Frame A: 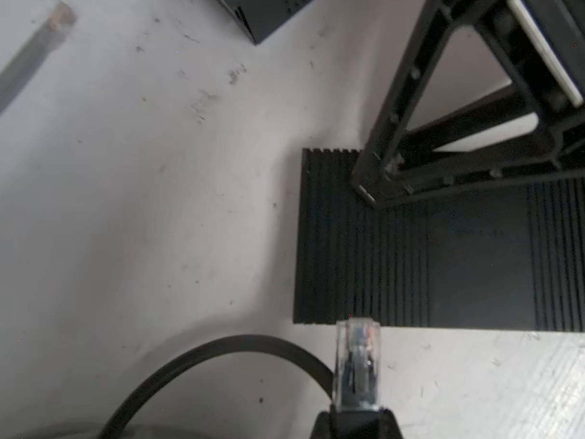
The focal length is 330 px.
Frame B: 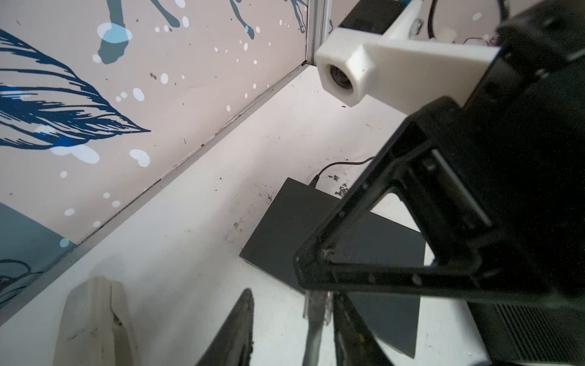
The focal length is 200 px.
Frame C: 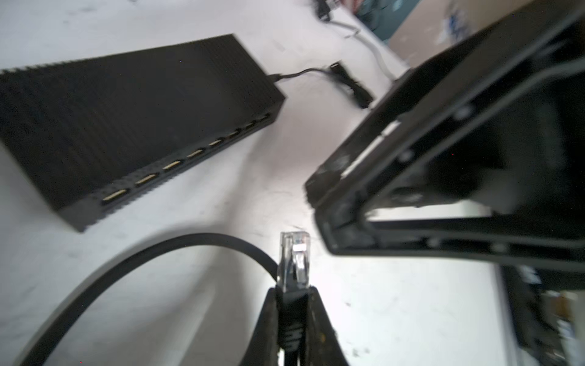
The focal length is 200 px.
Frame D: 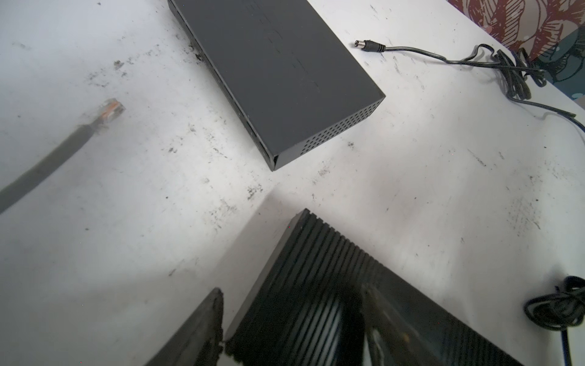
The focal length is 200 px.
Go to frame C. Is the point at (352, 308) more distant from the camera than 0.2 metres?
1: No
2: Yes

1

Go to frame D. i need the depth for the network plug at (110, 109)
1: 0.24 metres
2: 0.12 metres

2

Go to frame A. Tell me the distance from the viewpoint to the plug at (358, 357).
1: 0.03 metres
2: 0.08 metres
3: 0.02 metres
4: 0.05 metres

2

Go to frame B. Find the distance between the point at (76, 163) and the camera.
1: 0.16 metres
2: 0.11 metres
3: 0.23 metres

3

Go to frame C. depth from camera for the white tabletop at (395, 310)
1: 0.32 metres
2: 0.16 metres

2

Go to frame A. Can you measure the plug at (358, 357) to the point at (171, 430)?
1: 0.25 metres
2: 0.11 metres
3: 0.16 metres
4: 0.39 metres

2

